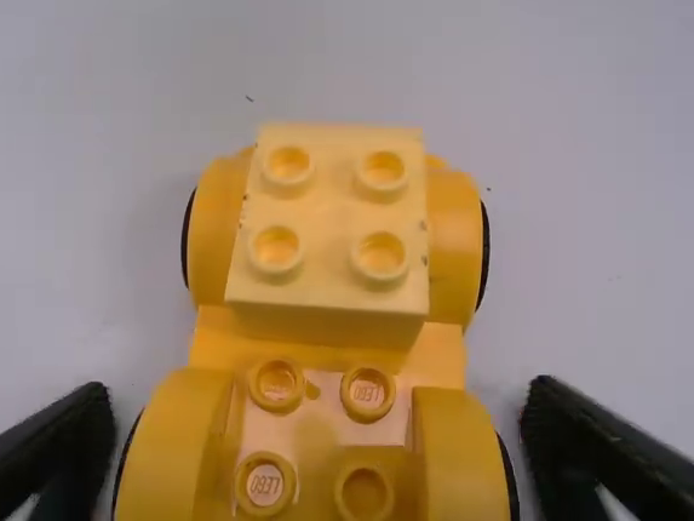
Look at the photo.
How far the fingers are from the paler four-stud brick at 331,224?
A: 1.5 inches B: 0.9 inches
A
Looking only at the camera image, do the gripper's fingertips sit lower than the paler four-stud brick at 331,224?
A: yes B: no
A
